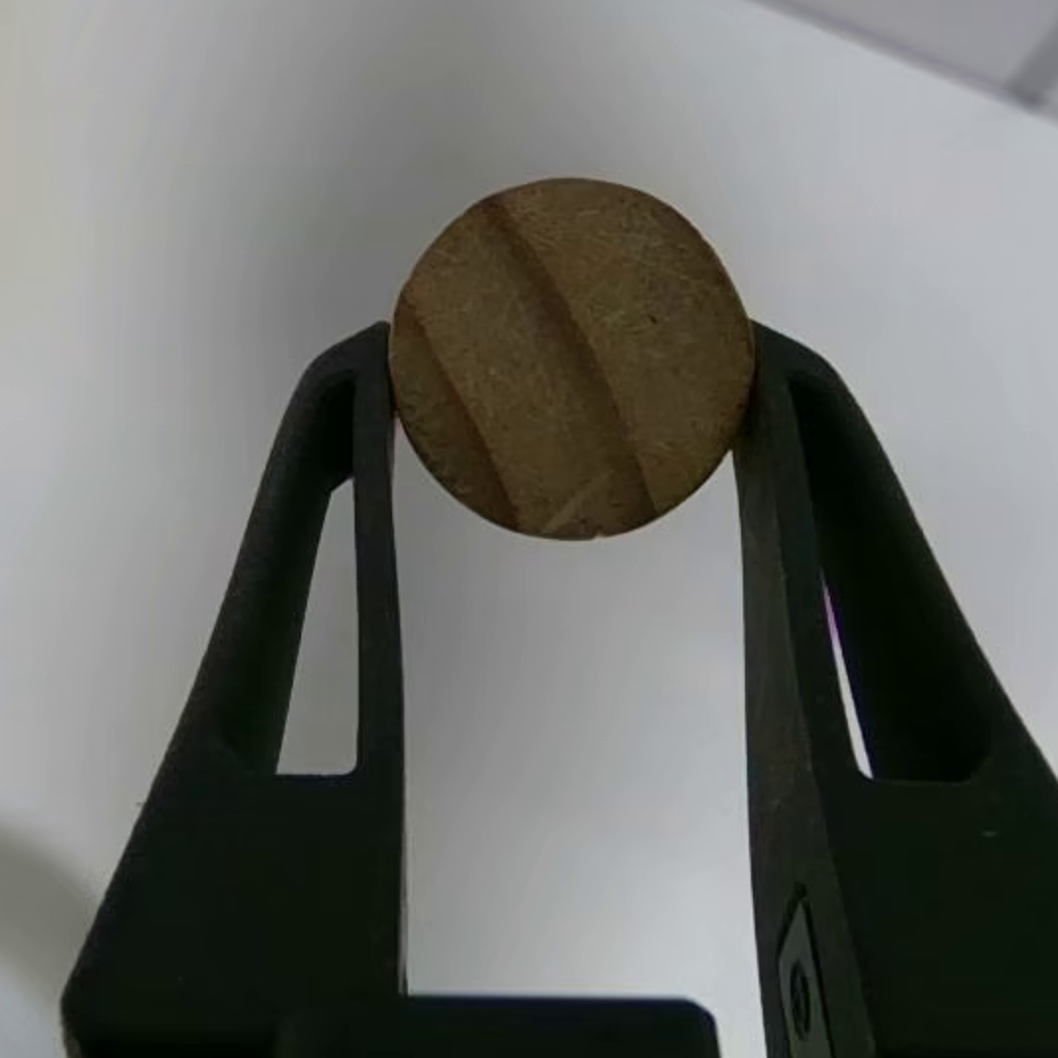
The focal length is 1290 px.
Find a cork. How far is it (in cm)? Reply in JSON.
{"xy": [571, 357], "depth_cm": 11.6}
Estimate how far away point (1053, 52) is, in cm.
29.6
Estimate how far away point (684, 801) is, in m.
0.292
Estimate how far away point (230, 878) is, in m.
0.076
